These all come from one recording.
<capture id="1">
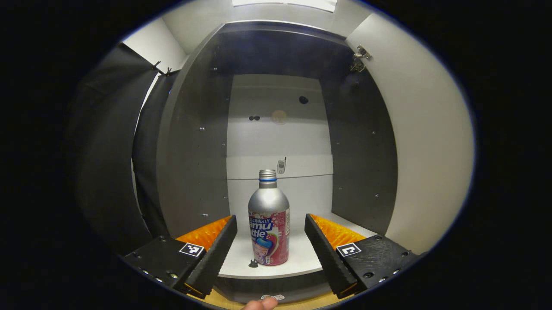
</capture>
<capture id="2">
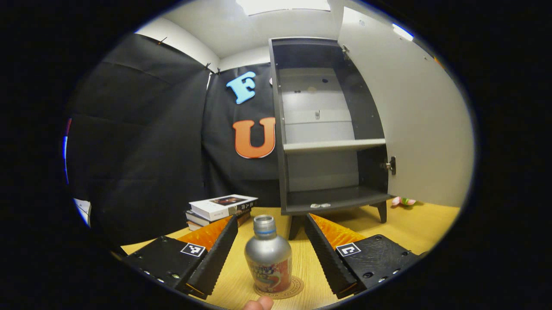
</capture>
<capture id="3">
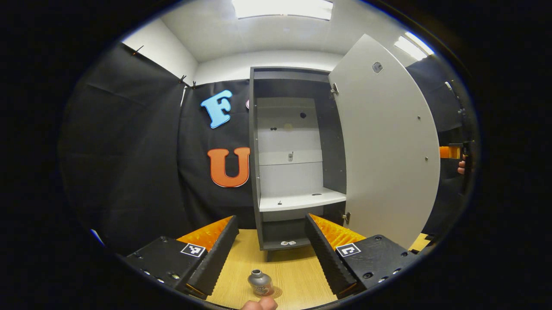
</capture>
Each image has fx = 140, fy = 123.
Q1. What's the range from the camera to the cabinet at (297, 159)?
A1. 71.1 cm

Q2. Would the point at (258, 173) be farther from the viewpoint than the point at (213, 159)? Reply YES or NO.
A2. NO

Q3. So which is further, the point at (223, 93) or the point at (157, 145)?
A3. The point at (223, 93)

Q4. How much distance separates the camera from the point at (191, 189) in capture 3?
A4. 81.7 cm

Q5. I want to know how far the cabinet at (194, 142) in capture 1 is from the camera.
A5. 18.2 cm

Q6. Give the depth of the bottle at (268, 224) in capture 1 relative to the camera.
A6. 16.0 cm

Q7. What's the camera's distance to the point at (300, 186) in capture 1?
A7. 40.8 cm

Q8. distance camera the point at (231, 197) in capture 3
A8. 84.1 cm

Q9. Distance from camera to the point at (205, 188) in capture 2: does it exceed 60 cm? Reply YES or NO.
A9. YES

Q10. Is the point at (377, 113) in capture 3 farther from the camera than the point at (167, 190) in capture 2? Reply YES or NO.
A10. NO

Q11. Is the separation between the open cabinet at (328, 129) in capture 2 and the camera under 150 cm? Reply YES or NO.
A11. YES

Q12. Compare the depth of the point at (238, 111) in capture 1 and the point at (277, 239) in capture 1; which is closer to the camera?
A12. The point at (277, 239) in capture 1

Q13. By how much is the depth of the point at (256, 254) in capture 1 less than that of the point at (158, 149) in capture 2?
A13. 43.0 cm

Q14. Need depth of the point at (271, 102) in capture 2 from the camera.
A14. 89.6 cm

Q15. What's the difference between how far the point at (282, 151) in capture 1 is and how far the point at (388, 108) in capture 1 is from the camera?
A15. 22.9 cm

